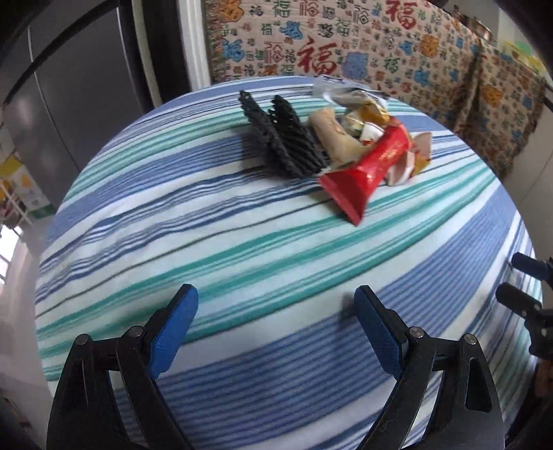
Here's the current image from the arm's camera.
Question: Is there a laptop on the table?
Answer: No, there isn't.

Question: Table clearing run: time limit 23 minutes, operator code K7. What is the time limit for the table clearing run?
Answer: 23 minutes

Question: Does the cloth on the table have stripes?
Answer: Yes, it does.

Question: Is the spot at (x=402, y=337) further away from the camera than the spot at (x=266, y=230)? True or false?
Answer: False.

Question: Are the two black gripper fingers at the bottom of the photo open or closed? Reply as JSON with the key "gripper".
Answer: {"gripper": "open"}

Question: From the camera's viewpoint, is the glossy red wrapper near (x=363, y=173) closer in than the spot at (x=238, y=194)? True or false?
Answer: True.

